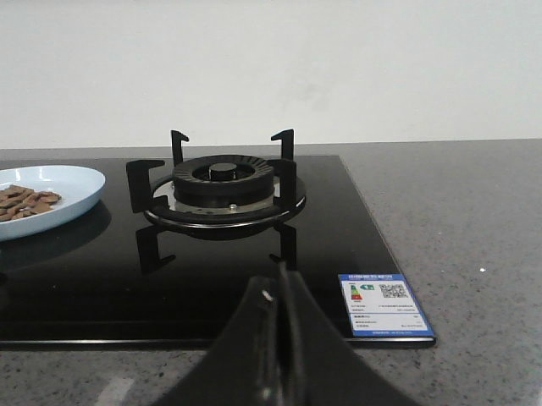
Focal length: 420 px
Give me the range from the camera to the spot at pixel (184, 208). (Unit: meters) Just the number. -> 0.402
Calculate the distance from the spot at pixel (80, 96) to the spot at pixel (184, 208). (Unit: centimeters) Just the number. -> 42.3
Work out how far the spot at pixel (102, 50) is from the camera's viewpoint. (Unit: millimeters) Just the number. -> 678
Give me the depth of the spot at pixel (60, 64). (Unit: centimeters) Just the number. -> 68.9
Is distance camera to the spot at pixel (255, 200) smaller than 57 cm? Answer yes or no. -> yes
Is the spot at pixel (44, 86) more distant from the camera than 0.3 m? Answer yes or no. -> yes
